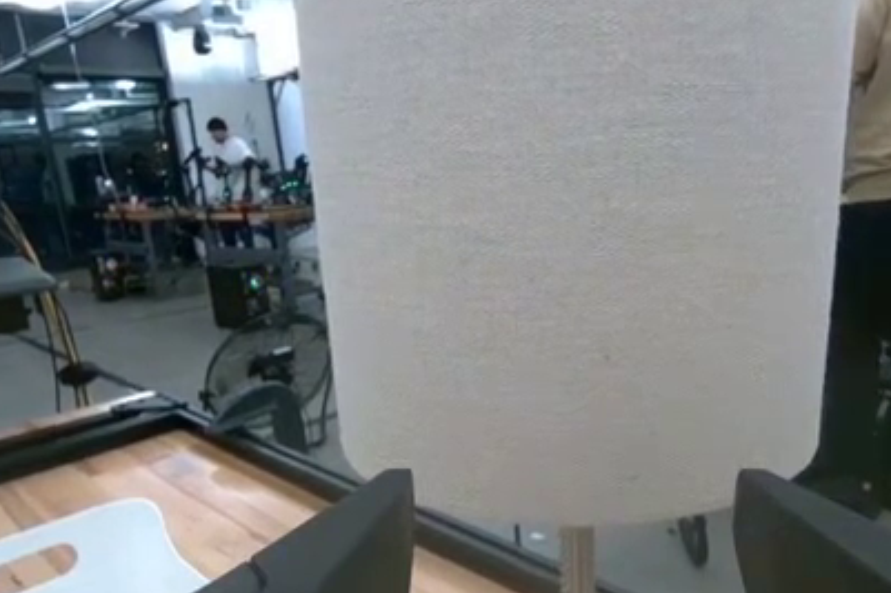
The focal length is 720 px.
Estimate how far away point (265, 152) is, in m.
4.888
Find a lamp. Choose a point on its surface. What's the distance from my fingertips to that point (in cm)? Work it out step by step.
Where the fingertips would meet: at (586, 499), depth ≈ 10.9 cm
Lamp: at (574, 127), depth ≈ 17.1 cm
Ahead = object depth - fingertip depth = 17.1 - 10.9 = 6.2 cm
Right of the fingertips ≈ 0.3 cm
Down from the fingertips ≈ -7.8 cm
Total distance = sqrt(ahead^2 + right^2 + down^2) = sqrt(6.2^2 + 0.3^2 + (-7.8)^2) = 10.0 cm
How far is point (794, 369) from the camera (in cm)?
19.0
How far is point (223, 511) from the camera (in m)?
0.553
